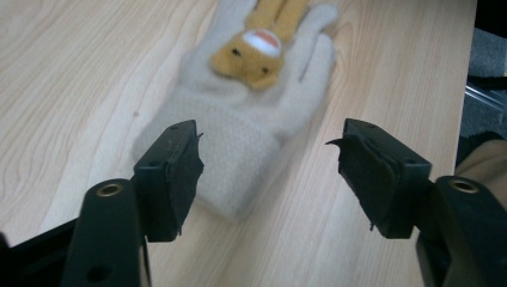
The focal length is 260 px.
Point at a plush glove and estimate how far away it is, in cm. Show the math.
Position in the image: (249, 120)
Edge pixels: (188, 53), (301, 126)
Apparent size = sqrt((301 - 188)^2 + (126 - 53)^2) = 135 px
Real size: about 8.9 cm
Depth = focal length * real size / apparent size = 260 * 8.9 / 135 = 17.1 cm
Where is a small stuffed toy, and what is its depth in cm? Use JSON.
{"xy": [246, 60], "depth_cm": 14.7}
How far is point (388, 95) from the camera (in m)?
0.217
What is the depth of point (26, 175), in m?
0.161
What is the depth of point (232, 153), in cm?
15.8
